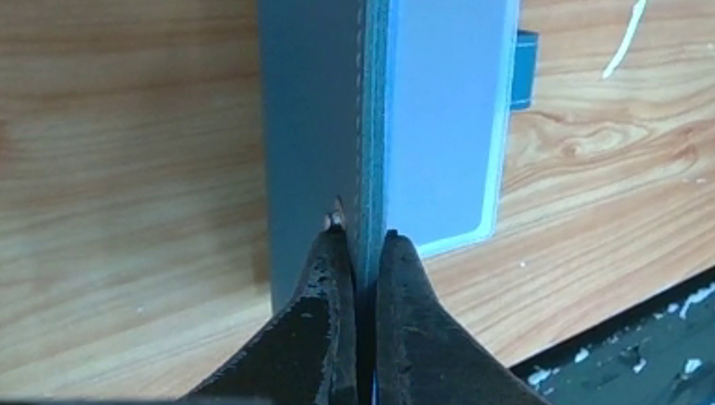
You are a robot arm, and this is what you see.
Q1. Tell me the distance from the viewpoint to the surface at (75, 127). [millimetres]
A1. 173

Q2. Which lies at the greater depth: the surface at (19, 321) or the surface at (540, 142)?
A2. surface at (540, 142)

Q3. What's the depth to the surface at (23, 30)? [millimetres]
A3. 161

